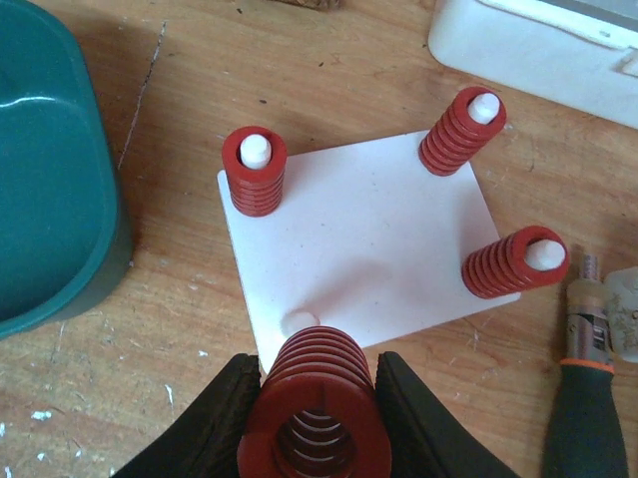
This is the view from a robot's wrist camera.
Tell me the distance from the viewpoint to pixel [146, 255].
a) 222mm
b) 469mm
c) 989mm
a)
Estimate the real-world distance between the white plate near [368, 240] and pixel [146, 255].
a) 130mm
b) 225mm
a)
Tell me how far into the scene the teal tray near [49, 170] sits, measured from the camera.
a) 120mm
b) 223mm
c) 65mm
d) 35mm
b)
Compute the depth of the large spring near [319, 424] in camera coordinates.
a) 180mm
b) 97mm
b)
